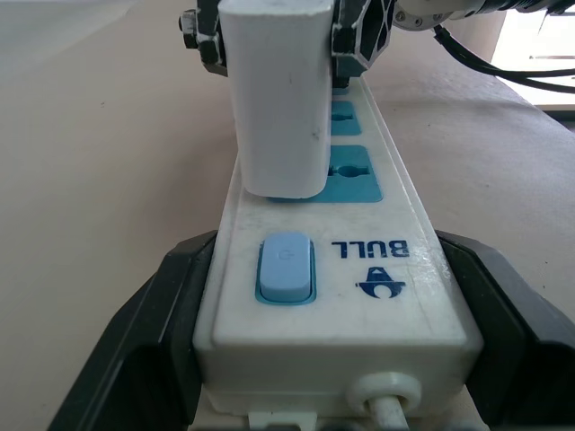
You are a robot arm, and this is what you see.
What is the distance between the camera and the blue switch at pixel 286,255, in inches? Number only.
3.3
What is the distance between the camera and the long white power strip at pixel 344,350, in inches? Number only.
2.7
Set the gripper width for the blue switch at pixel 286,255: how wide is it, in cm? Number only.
1.2
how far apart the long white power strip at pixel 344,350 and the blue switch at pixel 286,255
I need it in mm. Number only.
25
